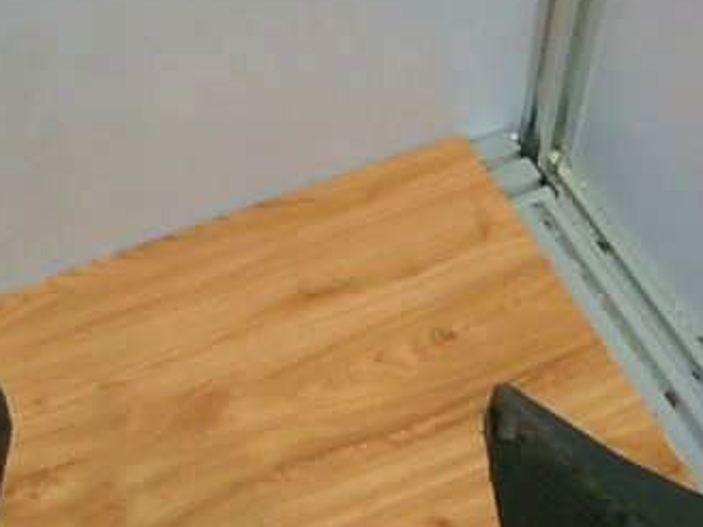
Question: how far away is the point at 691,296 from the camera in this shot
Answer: ~62.6 centimetres.

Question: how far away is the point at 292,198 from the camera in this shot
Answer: ~65.8 centimetres.

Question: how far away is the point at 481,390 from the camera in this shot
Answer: ~56.4 centimetres.

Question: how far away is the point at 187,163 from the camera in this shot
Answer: ~60.1 centimetres.

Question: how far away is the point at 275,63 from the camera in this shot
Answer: ~57.0 centimetres.

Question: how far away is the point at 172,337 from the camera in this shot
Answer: ~59.4 centimetres.

